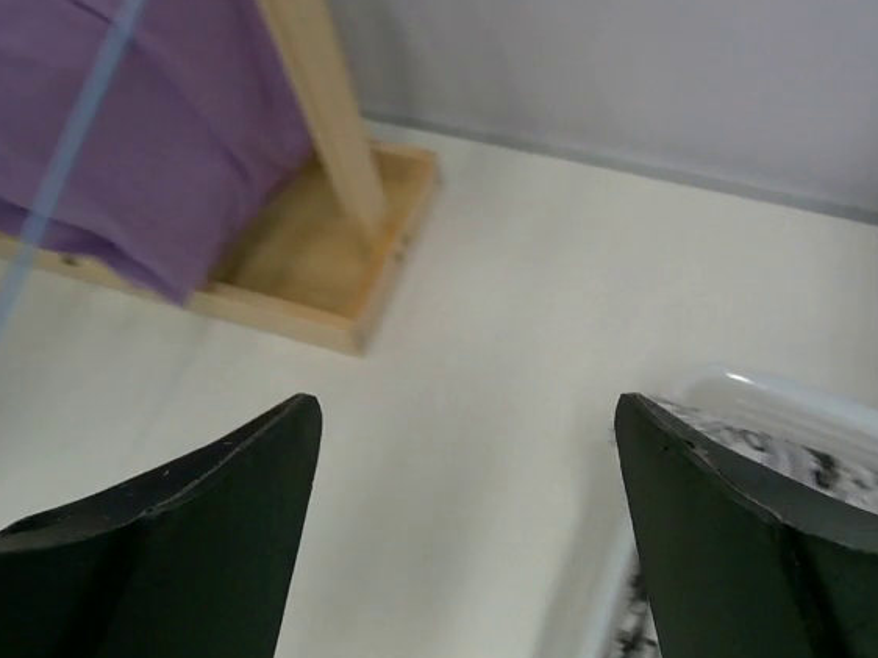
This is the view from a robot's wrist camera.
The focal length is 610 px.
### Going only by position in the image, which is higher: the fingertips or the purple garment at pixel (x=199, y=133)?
The purple garment at pixel (x=199, y=133).

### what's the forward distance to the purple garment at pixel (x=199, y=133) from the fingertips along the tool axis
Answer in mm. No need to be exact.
334 millimeters.

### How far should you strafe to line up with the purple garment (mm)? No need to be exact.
214 millimeters left.

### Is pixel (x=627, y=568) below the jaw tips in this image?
Yes.

